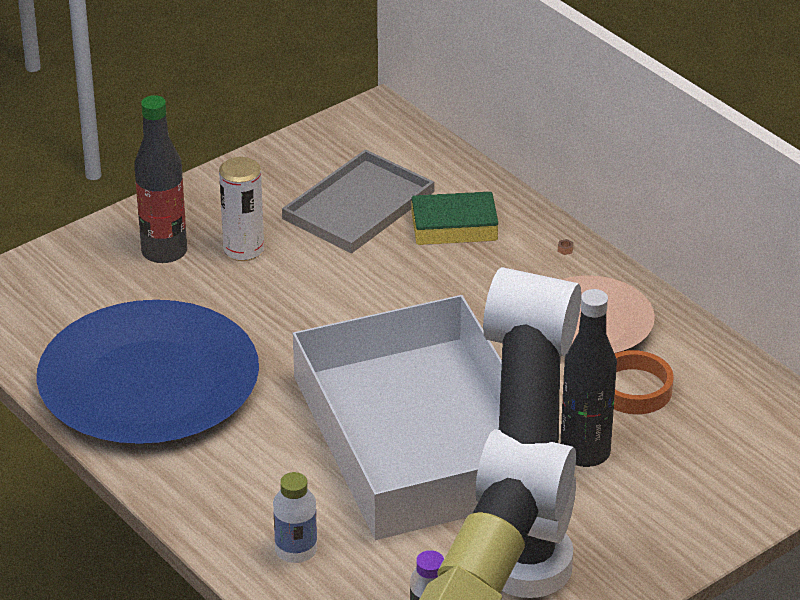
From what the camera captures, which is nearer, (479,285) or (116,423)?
(116,423)

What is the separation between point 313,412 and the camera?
9.989 ft

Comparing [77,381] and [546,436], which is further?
[77,381]

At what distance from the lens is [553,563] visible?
2804mm

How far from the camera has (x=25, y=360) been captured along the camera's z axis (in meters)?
3.130

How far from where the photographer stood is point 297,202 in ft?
11.031

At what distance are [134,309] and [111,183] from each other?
140.6cm

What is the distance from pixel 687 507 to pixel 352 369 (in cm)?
45.9

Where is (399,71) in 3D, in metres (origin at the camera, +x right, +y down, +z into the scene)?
(-0.001, -0.321, 3.559)

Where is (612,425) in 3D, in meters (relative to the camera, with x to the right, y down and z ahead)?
(0.249, 0.147, 2.971)

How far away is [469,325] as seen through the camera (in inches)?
122.29

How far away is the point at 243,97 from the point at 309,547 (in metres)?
2.036

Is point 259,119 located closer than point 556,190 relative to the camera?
No

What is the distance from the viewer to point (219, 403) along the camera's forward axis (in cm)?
305.0

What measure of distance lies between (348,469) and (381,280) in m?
0.391

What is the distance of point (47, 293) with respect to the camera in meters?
3.234

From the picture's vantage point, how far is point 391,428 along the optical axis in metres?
3.027
